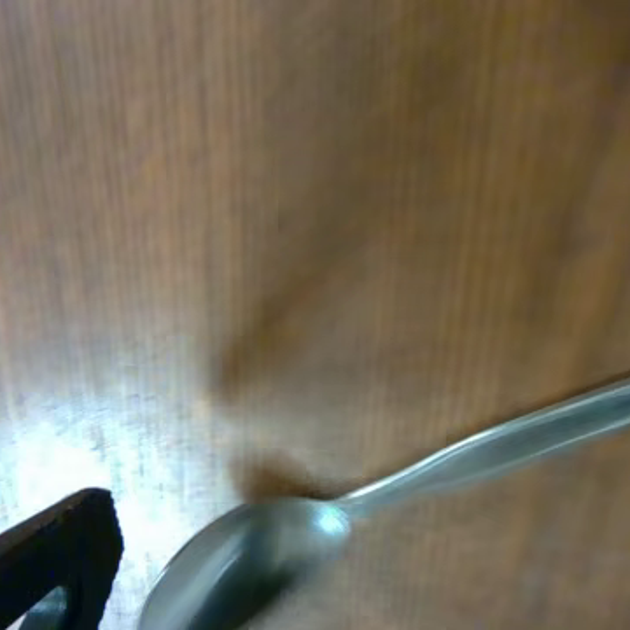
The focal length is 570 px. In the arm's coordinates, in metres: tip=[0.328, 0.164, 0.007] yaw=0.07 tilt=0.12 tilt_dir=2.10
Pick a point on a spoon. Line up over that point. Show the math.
Spoon: pixel (259, 550)
Going straight down, the gripper lands at: (391, 458)
Offset right in the picture ≈ -0.028 m
Offset up in the picture ≈ -0.024 m
Picture right, in the arm's axes = (cos(yaw), sin(yaw)) = (cos(0.07), sin(0.07)) = (0.998, 0.070)
Picture up, in the arm's axes = (-sin(yaw), cos(yaw)) = (-0.070, 0.998)
Move = offset right · picture right + offset up · picture up = -0.028 · (0.998, 0.070) + (-0.024) · (-0.070, 0.998) = (-0.026, -0.026) m
Goal = tip + move = (0.328, 0.164) + (-0.026, -0.026) = (0.302, 0.138) m
Distance to move = √((-0.026)² + (-0.026)²) = 0.037 m
Lined up to begin with (within 0.02 m)? 0.037 ≥ 0.02, so no
